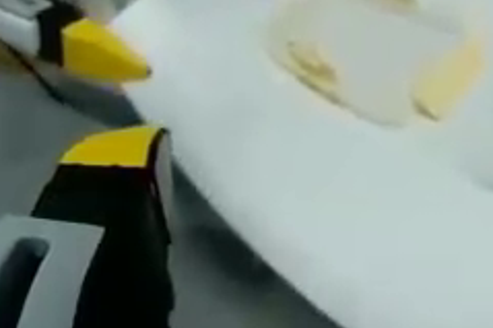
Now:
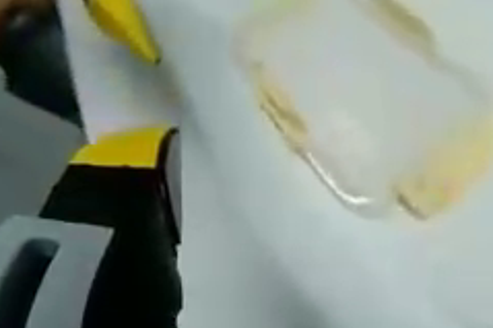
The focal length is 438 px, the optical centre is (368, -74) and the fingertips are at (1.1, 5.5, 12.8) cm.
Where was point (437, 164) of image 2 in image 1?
[435, 83]
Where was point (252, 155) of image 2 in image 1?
[293, 112]
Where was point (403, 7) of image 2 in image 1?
out of view
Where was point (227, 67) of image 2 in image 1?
[263, 58]
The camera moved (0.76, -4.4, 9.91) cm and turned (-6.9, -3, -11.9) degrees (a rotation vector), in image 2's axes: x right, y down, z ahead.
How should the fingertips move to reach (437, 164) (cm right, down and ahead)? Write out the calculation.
Same point in image 1: (435, 83)
Lens distortion: too large to triangulate
Depth by eye ~ 21.1 cm
Right of the camera ~ 3.8 cm
Down from the camera ~ 12.9 cm
Offset = (right, down, depth) - fingertips = (3.8, 12.9, 21.1) - (1.1, 5.5, 12.8) = (2.7, 7.4, 8.3) cm
If I closed now, would that point be between the fingertips? no
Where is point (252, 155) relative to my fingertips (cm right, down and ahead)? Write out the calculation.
Same point in image 1: (293, 112)
Lens distortion: too large to triangulate
Depth by eye ~ 22.7 cm
Right of the camera ~ -6.8 cm
Down from the camera ~ 13.5 cm
Offset = (right, down, depth) - fingertips = (-6.8, 13.5, 22.7) - (1.1, 5.5, 12.8) = (-7.9, 8.0, 9.9) cm
If I closed now, would that point be between the fingertips? no
